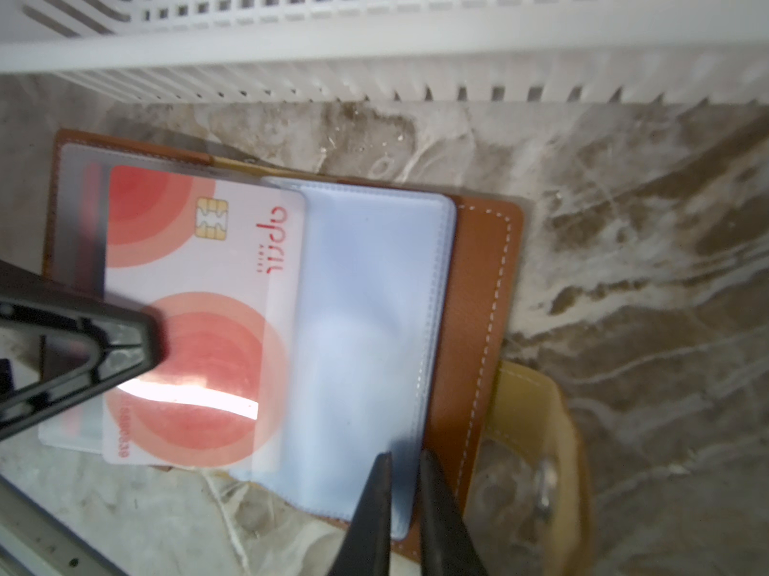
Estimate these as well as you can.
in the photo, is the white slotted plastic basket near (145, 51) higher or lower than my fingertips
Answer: Higher
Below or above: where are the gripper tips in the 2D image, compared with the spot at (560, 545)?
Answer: Above
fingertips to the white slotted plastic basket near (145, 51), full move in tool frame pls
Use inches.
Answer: 2 in left, 4 in up, 1 in forward
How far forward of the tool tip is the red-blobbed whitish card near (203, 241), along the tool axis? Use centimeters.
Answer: ~3 cm
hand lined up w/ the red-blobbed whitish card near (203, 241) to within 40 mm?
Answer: No
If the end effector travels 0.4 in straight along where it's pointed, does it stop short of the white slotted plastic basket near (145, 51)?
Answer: Yes
